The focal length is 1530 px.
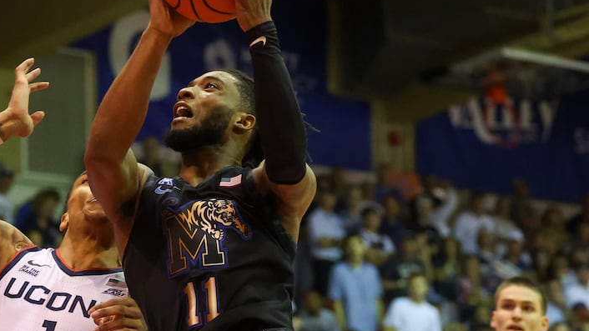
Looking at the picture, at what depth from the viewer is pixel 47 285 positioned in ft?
18.8

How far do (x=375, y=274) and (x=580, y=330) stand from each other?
2921 millimetres

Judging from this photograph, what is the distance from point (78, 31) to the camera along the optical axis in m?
17.5

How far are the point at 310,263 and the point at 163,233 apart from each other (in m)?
12.7

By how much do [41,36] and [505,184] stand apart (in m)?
8.73

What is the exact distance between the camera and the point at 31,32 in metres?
18.0

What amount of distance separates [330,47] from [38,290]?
16.5 m

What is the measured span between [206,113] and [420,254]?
13902 millimetres

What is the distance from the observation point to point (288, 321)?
518 centimetres

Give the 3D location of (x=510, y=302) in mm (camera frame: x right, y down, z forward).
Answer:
(1161, 736, 8336)

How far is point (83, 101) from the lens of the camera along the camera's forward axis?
19358 mm

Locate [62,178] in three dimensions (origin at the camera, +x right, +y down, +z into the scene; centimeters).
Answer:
(-288, 15, 1885)

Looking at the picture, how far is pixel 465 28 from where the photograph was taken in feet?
68.3

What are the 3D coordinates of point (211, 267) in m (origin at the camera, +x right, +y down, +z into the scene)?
(-0.27, 0.34, 5.07)

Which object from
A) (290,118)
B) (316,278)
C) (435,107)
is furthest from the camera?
(435,107)

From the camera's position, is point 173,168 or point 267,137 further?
point 173,168

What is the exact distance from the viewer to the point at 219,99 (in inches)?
212

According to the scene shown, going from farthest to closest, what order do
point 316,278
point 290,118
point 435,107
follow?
point 435,107 → point 316,278 → point 290,118

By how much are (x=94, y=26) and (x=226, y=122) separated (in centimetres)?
1222

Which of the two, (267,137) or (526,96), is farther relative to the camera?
(526,96)

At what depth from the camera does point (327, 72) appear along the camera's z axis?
863 inches

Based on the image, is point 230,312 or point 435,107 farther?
point 435,107

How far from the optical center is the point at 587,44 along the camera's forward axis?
2047cm
